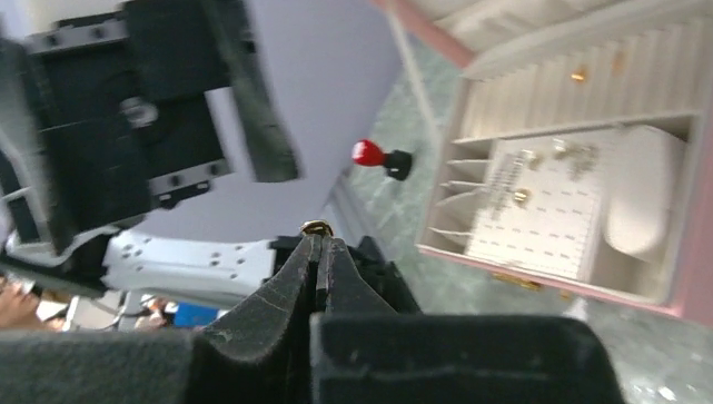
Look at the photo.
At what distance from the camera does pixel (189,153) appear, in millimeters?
245 millimeters
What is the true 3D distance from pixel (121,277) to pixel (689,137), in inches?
21.5 inches
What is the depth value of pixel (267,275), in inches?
20.9 inches
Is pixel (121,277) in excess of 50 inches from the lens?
no
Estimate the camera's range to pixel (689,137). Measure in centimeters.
26.1 centimeters
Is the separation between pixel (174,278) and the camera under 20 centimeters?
no
